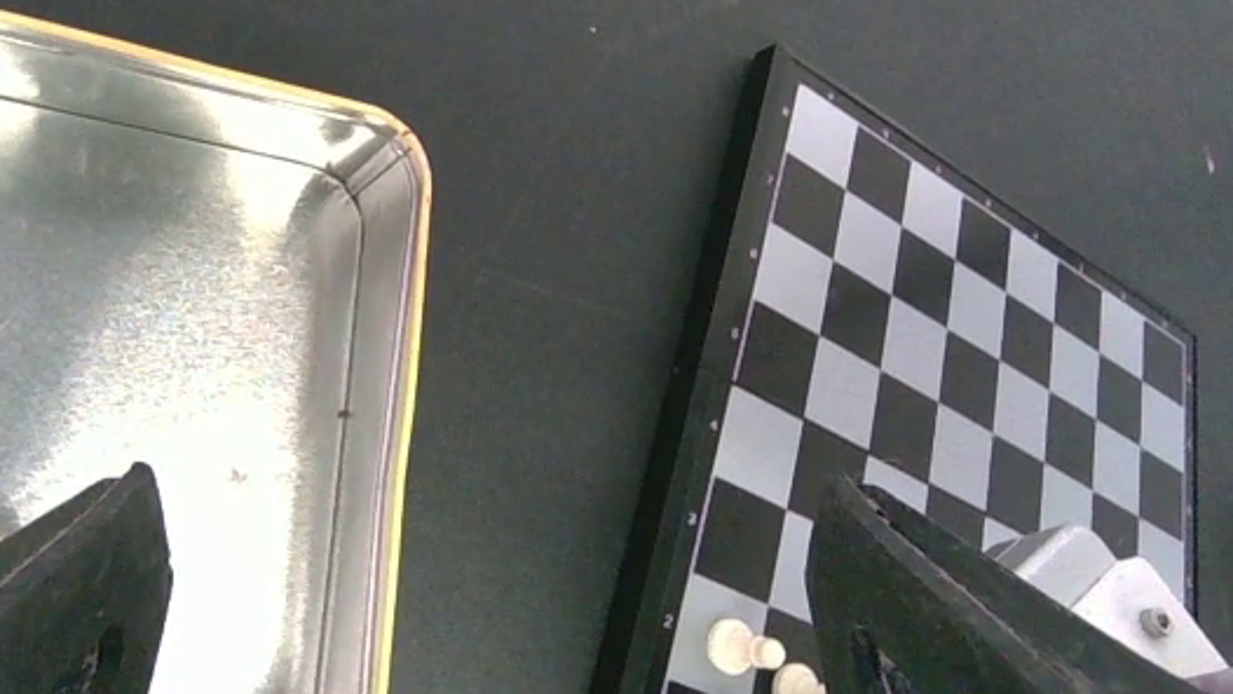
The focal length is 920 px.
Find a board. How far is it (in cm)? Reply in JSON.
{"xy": [891, 331], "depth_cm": 35.1}
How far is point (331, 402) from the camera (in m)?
0.263
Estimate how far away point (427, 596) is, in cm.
26.3
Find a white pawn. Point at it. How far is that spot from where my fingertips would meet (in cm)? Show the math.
Where the fingertips would meet: pixel (493, 533), depth ≈ 9.6 cm
White pawn: pixel (741, 652), depth ≈ 28.0 cm
Forward = object depth - fingertip depth = 28.0 - 9.6 = 18.4 cm
Right of the fingertips ≈ 7.8 cm
Down from the fingertips ≈ 10.1 cm
Straight-line distance = √(forward² + right² + down²) = √(18.4² + 7.8² + 10.1²) = 22.4 cm
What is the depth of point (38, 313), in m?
0.236
